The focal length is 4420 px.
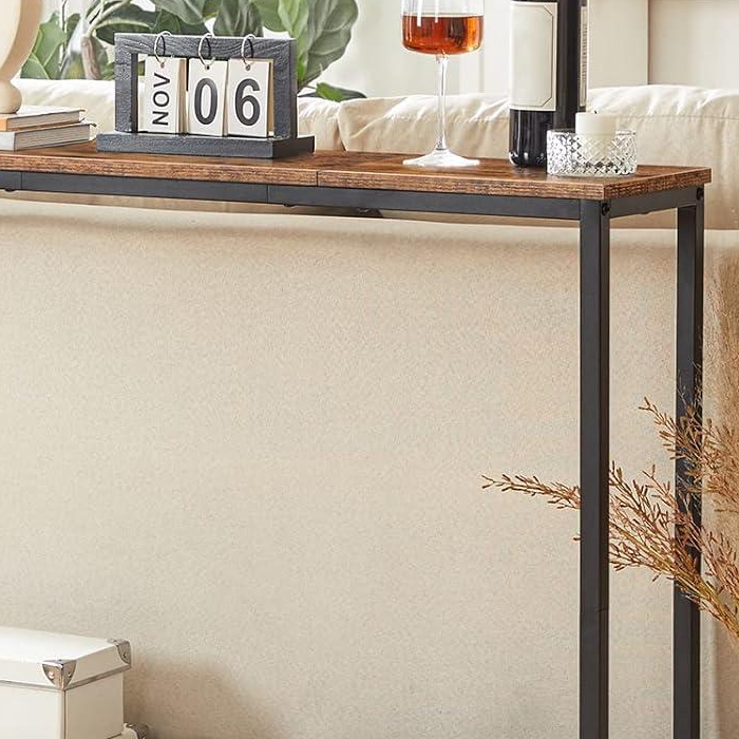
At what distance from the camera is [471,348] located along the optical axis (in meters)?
5.21

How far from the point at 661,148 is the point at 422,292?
332 mm

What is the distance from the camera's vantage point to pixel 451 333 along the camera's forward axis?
5214 millimetres

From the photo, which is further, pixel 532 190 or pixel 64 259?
pixel 64 259

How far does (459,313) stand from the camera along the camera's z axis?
5205mm

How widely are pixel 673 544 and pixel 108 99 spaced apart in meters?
1.25

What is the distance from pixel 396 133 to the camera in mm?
5406

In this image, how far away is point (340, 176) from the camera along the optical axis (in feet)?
15.9

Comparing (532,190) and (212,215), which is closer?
(532,190)

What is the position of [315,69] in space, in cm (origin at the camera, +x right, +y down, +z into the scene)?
(-12, -65, 955)

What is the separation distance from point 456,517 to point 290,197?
53 centimetres

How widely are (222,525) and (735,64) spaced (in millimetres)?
4185

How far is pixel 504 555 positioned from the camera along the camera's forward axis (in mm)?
5241

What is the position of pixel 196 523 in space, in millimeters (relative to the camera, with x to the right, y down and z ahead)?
(-216, 192, 5517)

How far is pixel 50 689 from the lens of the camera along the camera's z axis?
5258 mm

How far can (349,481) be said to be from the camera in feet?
17.5

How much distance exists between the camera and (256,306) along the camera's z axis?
5.39 meters

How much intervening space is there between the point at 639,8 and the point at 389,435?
14.0 ft

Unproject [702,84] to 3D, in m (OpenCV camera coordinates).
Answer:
(0.72, -0.62, 9.62)

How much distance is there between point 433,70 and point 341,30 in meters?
0.22

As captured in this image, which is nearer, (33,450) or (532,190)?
(532,190)
